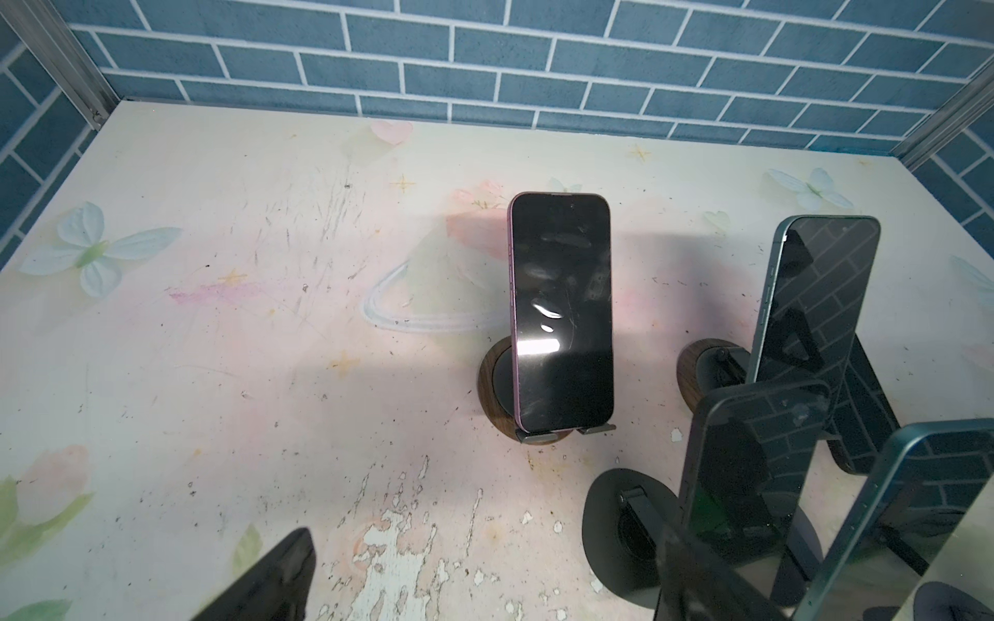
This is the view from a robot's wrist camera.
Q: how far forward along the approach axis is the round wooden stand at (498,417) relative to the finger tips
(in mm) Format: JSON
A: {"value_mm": 165}
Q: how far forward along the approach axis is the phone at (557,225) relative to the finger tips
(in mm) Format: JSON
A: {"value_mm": 172}
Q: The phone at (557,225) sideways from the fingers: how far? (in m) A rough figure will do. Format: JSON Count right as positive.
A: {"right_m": 0.05}
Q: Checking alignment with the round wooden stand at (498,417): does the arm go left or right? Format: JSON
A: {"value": "right"}
